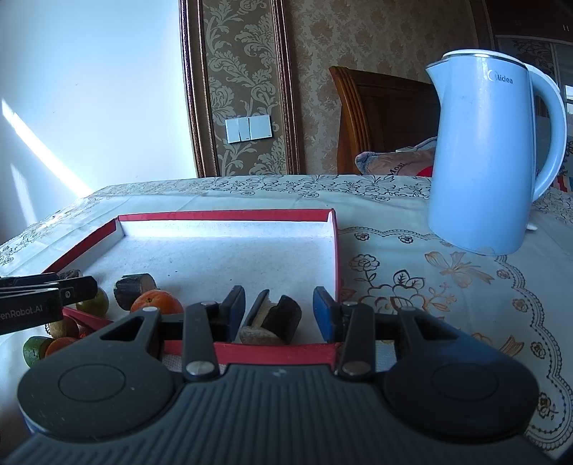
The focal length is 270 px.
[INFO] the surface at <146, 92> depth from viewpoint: 77.8 cm.
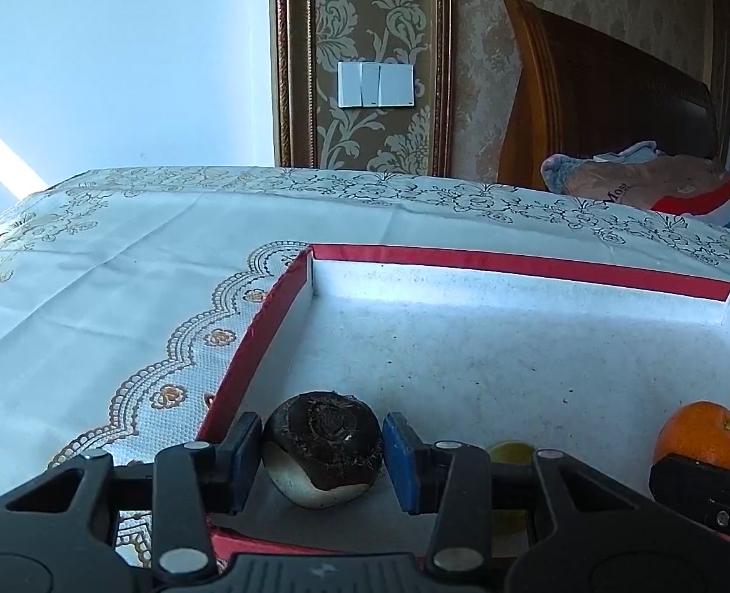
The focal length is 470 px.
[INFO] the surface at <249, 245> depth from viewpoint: 36.3 cm.
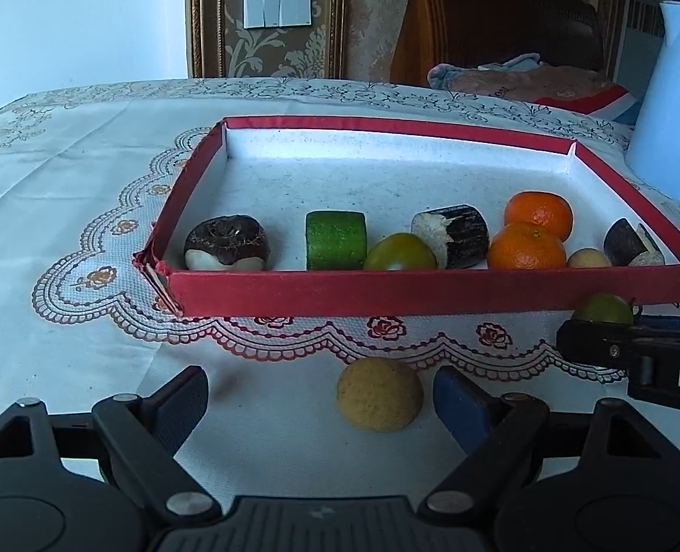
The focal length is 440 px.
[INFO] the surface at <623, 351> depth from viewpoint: 14.5 cm.
